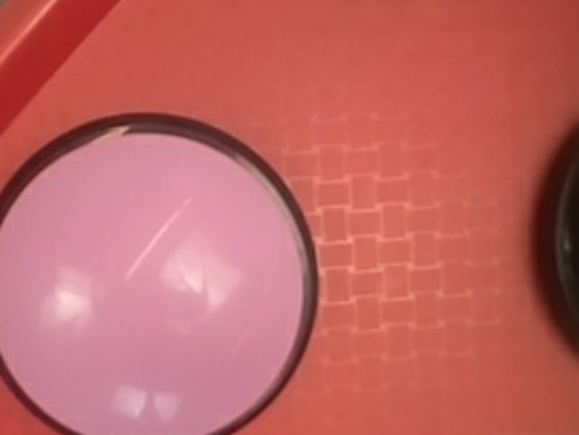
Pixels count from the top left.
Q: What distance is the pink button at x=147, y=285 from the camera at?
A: Roughly 148 millimeters
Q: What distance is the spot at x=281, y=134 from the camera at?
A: Roughly 192 millimeters
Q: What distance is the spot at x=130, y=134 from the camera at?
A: Roughly 151 millimeters
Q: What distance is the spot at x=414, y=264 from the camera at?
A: Roughly 197 millimeters
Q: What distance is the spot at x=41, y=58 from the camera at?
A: Roughly 175 millimeters
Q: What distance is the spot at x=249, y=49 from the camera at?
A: Roughly 191 millimeters
